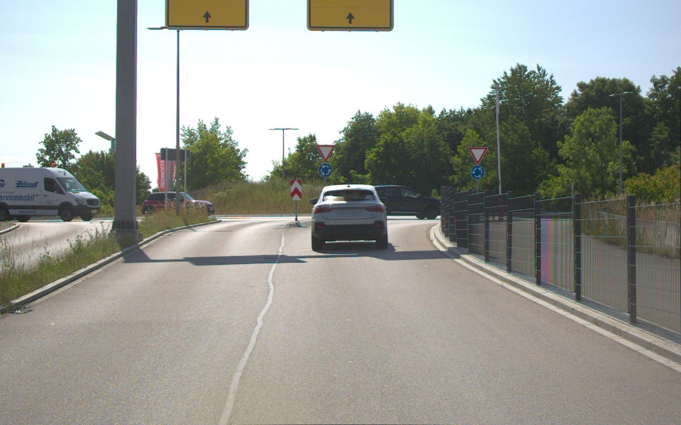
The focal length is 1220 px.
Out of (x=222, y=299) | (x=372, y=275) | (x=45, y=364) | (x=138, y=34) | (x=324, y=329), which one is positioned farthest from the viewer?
(x=138, y=34)

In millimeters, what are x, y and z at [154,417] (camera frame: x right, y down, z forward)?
(-1248, 1413, 8249)

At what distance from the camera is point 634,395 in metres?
9.09

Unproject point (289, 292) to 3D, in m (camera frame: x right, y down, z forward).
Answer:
(-0.73, 1.25, 18.13)

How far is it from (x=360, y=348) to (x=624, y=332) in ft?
9.54

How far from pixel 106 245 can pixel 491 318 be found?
1585 cm

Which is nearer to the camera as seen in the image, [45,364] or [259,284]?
[45,364]

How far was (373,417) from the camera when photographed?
819 cm

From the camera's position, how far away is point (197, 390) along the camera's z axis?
30.6ft

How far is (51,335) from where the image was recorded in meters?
13.2

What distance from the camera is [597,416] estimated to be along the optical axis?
820 cm

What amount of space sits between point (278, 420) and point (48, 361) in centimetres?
383

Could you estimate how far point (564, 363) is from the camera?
418 inches

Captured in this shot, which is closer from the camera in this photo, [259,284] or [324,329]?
[324,329]

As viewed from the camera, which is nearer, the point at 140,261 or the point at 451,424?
the point at 451,424

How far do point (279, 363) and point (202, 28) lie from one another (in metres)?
24.0

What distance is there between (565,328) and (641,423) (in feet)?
17.3

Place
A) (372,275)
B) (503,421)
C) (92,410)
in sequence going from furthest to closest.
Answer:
(372,275), (92,410), (503,421)

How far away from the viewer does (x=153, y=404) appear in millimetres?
8785

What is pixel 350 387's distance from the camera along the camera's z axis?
945 cm

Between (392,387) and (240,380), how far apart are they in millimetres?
1269

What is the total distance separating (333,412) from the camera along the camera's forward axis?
8.46 metres

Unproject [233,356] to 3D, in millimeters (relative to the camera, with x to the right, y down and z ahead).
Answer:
(-966, 1358, 11221)
